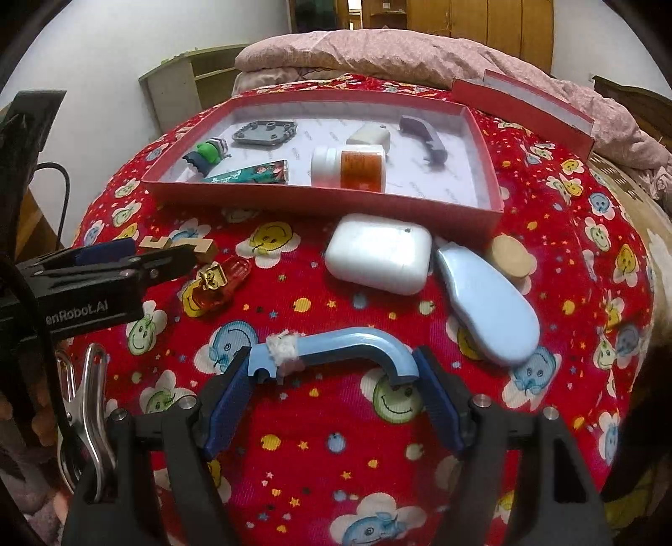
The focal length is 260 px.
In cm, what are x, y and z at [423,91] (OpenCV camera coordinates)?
(18.4, -40.9, 41.9)

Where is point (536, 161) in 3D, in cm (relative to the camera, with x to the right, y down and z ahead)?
(21.6, -13.1, 19.4)

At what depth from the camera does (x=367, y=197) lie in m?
0.135

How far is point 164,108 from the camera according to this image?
98.7cm

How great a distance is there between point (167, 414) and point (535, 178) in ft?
0.969

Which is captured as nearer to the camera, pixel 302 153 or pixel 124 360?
pixel 124 360

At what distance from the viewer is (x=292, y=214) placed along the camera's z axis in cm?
17.1

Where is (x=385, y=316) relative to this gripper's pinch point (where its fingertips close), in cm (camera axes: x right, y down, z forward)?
(2.4, -1.9, 0.2)

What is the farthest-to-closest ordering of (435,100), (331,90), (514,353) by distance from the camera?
(331,90) > (435,100) > (514,353)

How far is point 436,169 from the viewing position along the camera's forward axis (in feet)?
0.613

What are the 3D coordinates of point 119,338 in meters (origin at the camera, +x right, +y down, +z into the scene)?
(-0.151, 0.039, 0.130)

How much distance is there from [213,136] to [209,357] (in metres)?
0.256

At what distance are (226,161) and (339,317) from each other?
19.2 cm

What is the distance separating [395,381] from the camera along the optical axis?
0.101 metres

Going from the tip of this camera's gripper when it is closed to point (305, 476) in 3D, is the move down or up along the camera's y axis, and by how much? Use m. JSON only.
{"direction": "down", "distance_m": 0.049}

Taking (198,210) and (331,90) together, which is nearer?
(198,210)

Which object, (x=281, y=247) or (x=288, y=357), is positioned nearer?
(x=288, y=357)

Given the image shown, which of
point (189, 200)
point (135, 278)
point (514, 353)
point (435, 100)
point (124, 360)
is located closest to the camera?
point (135, 278)

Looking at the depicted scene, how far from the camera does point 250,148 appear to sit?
0.223m

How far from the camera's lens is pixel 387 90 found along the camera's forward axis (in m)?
0.398

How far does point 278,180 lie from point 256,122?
0.126m

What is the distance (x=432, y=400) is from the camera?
3.33 inches

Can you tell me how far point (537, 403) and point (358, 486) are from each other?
0.095 metres

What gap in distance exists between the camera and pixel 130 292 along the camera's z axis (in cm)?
8.0

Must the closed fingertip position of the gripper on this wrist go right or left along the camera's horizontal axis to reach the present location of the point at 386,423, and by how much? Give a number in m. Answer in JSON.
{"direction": "right", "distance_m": 0.021}

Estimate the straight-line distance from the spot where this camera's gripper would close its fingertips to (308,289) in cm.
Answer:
3.9

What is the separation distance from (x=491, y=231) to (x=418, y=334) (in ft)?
0.252
